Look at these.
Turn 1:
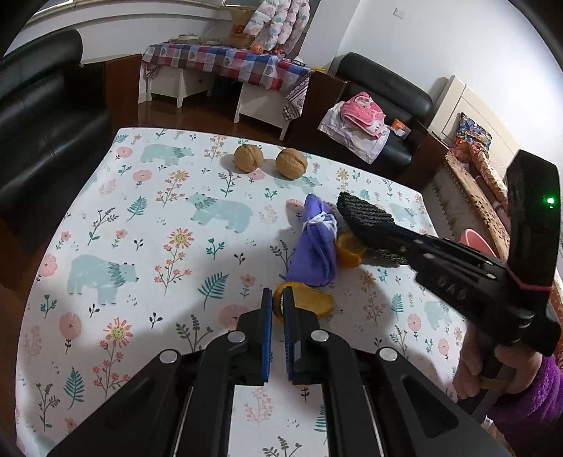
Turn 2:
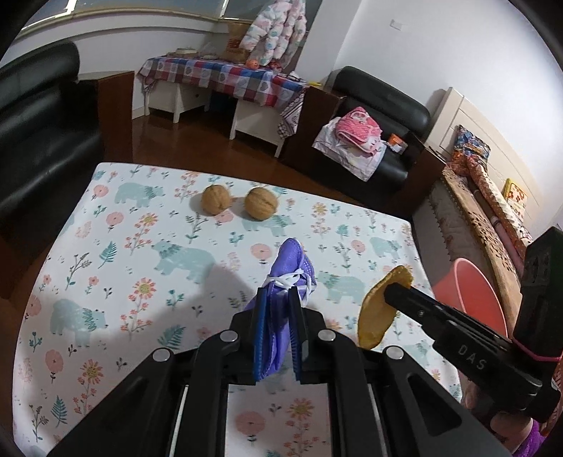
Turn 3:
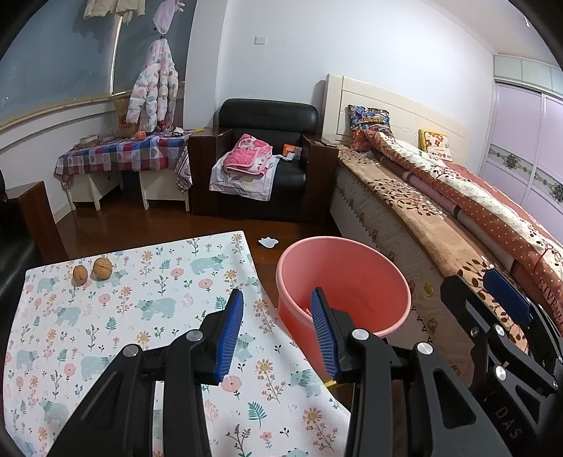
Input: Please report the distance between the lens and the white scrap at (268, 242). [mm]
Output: 1268
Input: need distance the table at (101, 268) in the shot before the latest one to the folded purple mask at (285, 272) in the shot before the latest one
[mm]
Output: 175
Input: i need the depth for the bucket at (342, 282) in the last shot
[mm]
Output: 446
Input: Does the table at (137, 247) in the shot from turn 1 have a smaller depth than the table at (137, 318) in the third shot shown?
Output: yes
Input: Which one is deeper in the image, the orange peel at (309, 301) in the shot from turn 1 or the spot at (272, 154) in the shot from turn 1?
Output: spot at (272, 154) in the shot from turn 1
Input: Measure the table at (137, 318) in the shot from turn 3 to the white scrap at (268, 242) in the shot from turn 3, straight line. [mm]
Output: 1032
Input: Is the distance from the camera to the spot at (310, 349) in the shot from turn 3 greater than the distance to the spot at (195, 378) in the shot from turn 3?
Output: yes
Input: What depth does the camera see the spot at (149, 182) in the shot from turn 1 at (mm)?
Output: 198
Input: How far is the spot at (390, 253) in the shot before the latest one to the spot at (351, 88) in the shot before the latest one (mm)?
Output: 1549
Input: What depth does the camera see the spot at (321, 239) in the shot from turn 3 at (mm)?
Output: 409
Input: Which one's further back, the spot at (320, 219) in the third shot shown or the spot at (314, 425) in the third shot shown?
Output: spot at (320, 219) in the third shot shown
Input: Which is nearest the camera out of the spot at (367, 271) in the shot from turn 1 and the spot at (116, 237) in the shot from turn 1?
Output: spot at (116, 237) in the shot from turn 1
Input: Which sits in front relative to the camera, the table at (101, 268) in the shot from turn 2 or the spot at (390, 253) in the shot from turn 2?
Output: table at (101, 268) in the shot from turn 2
